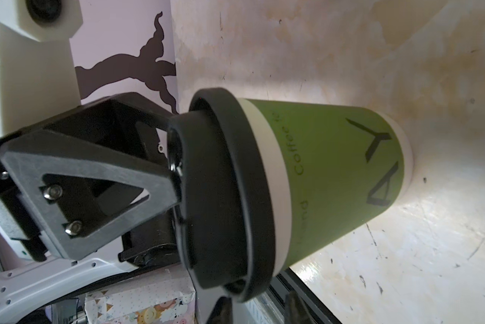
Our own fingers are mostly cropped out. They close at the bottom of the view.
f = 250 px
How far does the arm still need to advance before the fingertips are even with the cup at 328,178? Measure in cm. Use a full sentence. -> In the gripper's forward direction, the gap from the tips to the cup at 328,178 measures 2.9 centimetres.
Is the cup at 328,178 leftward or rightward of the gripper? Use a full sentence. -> The lateral correction needed for the cup at 328,178 is to the right.
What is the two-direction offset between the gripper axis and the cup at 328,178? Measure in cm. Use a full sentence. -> Aligning the claw with the cup at 328,178 in the gripper frame takes 3.1 centimetres to the right and 3.4 centimetres up.
